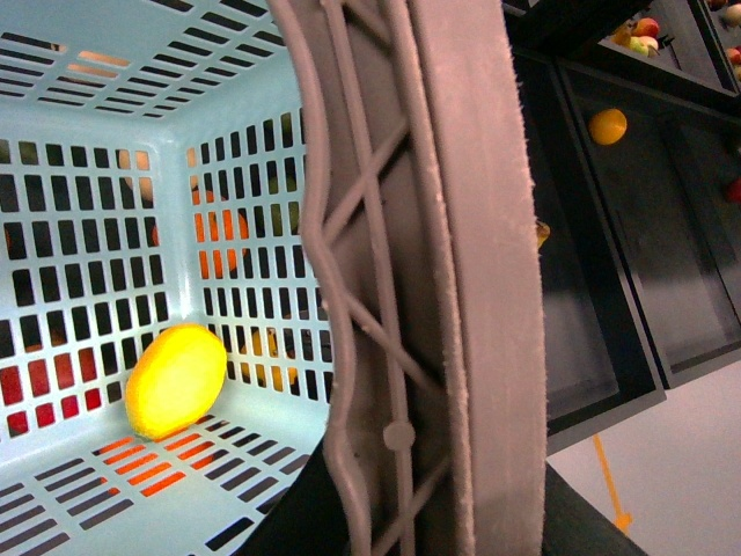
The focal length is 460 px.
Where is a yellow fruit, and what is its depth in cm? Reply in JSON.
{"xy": [176, 381], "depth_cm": 29.0}
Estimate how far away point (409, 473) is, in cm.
7.1
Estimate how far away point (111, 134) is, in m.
0.30
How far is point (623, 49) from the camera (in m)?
1.08
